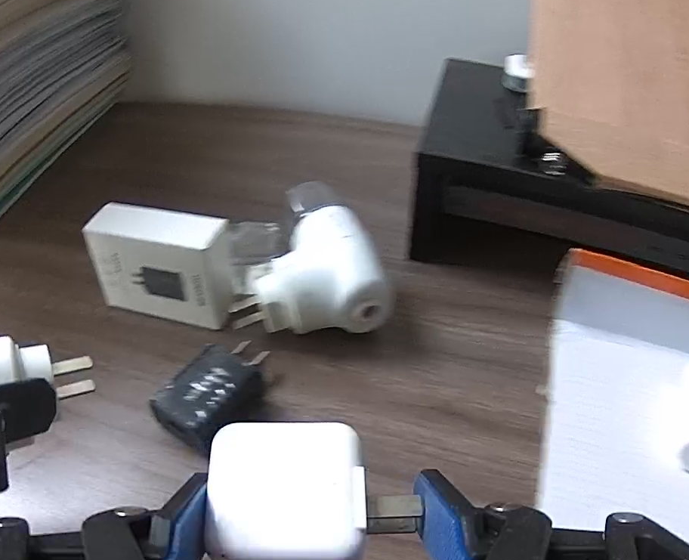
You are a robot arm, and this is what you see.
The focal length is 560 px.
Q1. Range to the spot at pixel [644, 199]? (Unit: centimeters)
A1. Maybe 27.4 cm.

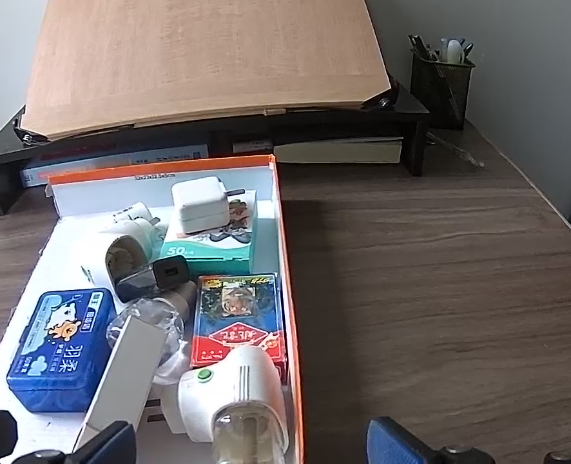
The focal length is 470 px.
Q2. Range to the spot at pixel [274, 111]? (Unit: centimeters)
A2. Maybe 45.0 cm.

